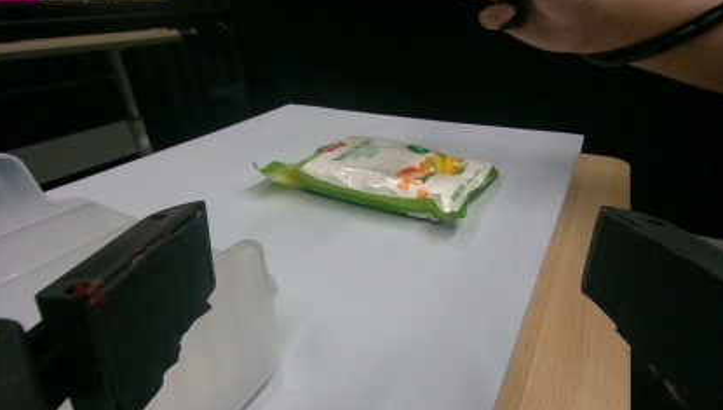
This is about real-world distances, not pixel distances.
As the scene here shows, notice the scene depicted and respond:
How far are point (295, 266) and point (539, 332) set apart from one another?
0.172 meters

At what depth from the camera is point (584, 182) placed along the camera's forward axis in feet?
1.379

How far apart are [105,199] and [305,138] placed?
25.8 cm

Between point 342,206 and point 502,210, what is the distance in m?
0.147

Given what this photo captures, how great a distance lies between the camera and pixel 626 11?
300 mm

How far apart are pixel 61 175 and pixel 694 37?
1.891 meters

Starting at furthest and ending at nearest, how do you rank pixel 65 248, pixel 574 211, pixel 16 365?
pixel 574 211, pixel 65 248, pixel 16 365

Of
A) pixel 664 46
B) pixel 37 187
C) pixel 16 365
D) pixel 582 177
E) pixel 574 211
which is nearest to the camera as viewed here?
pixel 16 365

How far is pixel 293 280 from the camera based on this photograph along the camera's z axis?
0.270 meters

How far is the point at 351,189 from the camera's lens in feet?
1.144

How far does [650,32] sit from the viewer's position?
30.5cm

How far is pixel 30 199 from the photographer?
0.876ft

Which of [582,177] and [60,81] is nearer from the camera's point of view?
[582,177]

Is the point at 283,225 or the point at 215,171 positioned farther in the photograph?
the point at 215,171

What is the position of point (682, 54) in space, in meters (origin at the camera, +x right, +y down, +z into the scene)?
(0.267, -0.125, 0.312)

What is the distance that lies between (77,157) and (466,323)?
70.86 inches

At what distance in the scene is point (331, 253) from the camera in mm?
295

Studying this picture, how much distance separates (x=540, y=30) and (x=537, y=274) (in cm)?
22.4

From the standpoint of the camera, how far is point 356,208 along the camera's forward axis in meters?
0.359

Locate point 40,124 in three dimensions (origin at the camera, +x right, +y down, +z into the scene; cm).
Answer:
(-121.7, -30.4, 142.7)

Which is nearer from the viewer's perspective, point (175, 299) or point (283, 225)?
point (175, 299)

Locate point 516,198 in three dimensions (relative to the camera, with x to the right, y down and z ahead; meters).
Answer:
(0.148, -0.007, 0.360)

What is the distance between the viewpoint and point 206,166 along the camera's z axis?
470 millimetres
